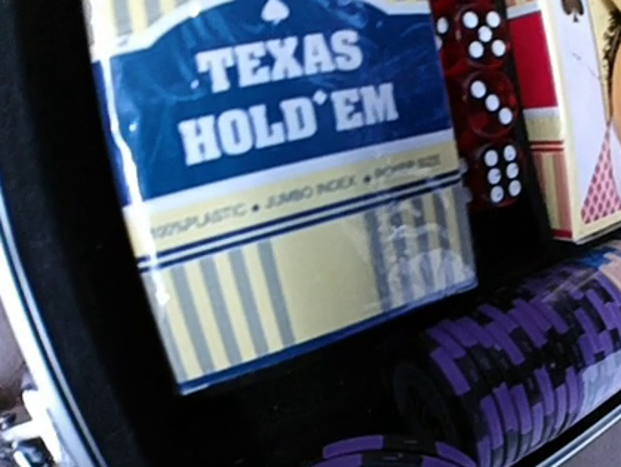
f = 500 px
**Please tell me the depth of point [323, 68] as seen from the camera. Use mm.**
85 millimeters.

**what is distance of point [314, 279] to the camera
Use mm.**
89 millimeters.

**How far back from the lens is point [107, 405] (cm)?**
6.7 centimeters.

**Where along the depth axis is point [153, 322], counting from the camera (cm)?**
8.5 centimeters.

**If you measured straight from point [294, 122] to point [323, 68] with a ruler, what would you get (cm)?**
1.1 centimeters.

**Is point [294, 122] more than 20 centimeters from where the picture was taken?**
No.

